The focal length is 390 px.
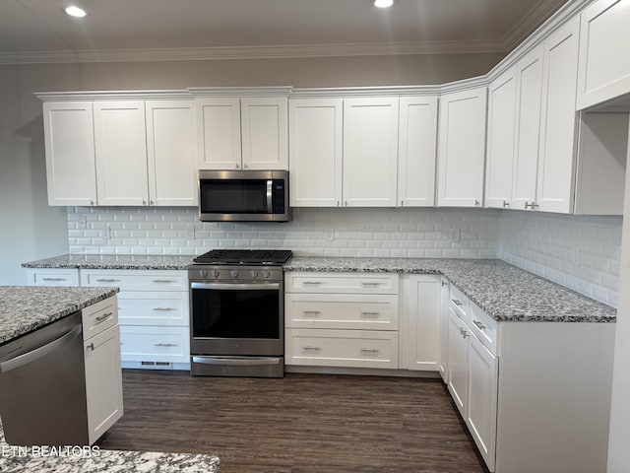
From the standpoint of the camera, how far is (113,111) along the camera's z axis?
3.51m

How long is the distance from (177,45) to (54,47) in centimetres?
121

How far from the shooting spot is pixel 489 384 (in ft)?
6.59

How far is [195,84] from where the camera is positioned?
3.80 meters

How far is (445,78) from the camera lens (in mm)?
3578

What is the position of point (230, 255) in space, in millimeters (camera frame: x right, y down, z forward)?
(-751, 171, 3471)

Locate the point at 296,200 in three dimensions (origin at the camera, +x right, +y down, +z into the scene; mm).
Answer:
(-163, -321, 3480)

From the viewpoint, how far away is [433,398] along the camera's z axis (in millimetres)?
2934

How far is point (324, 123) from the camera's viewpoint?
3.39 meters

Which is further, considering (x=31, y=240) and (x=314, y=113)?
(x=31, y=240)

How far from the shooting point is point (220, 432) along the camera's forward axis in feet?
8.23

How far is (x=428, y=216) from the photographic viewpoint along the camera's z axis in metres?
3.69

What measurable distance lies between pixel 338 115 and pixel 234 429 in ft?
8.38

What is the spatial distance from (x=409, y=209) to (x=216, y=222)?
183cm

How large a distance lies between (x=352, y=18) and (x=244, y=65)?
120 centimetres

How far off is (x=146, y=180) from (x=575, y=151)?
327 cm

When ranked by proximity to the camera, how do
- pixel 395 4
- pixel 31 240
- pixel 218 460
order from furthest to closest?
1. pixel 31 240
2. pixel 395 4
3. pixel 218 460

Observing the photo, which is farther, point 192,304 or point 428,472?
point 192,304

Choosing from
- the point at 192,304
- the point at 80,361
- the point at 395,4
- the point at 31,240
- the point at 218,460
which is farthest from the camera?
the point at 31,240

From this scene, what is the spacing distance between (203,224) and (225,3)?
1.93 metres

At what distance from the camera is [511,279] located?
8.92 feet

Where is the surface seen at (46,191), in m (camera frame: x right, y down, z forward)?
(-2.75, -0.46, 3.98)

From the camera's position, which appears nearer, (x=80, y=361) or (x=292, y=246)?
(x=80, y=361)
